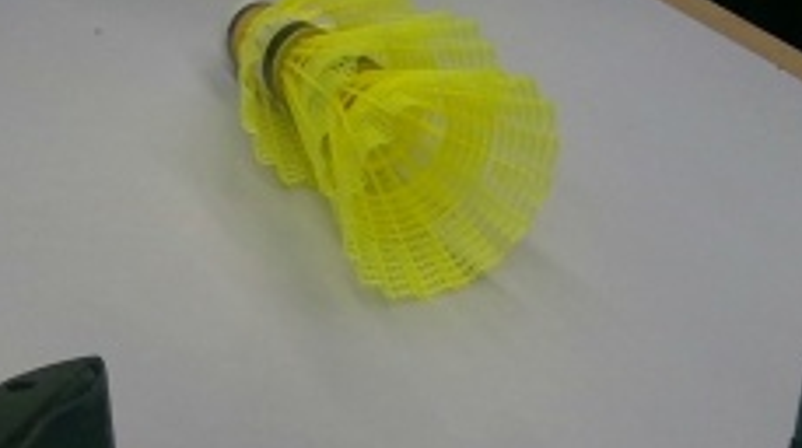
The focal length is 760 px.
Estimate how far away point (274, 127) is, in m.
0.229
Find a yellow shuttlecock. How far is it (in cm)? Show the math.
Pixel: (386, 113)
Edges: (313, 184), (484, 38)
Size in pixels = √((484 − 313)² + (184 − 38)²) = 225 px
Physical size ≈ 6.2 cm
Distance = focal length × physical size / size in pixels = 760 × 6.2 / 225 = 20.9 cm
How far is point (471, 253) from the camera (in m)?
0.221
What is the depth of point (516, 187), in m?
0.215
